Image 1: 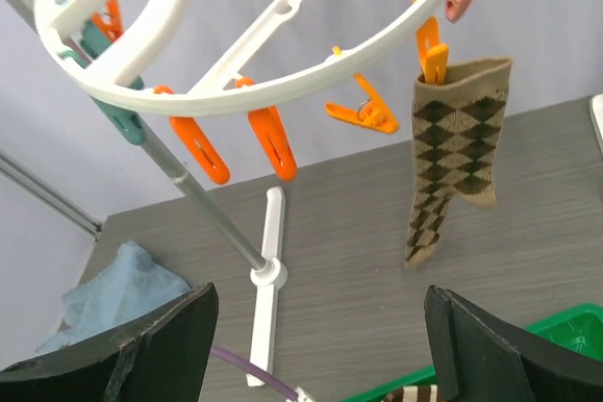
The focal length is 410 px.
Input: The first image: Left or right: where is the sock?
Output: Right.
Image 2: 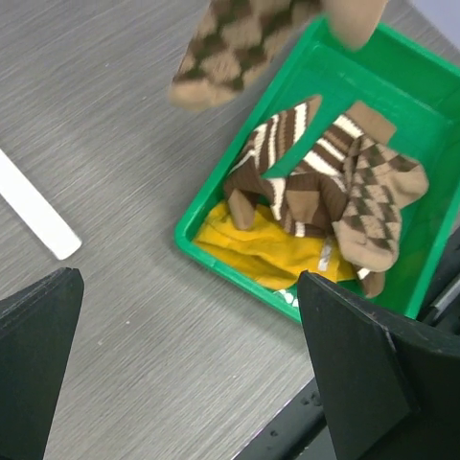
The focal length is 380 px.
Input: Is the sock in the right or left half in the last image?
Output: Right.
